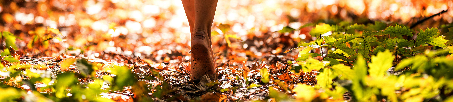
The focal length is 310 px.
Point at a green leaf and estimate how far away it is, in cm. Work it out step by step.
Pixel: (397, 31)
Edge pixels: (384, 29), (413, 33)
Apparent span = sqrt((413 - 384)**2 + (33 - 29)**2) = 29 px
True span ~ 6.8 cm
Depth = focal length * true span / apparent span = 310 * 6.8 / 29 = 72.7 cm
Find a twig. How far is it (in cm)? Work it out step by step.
Pixel: (426, 18)
Edge pixels: (409, 28), (447, 9)
Apparent span = sqrt((447 - 409)**2 + (28 - 9)**2) = 42 px
True span ~ 14.1 cm
Depth = focal length * true span / apparent span = 310 * 14.1 / 42 = 104.1 cm
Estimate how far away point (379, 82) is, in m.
0.49
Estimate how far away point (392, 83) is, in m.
0.49
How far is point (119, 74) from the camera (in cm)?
58.5
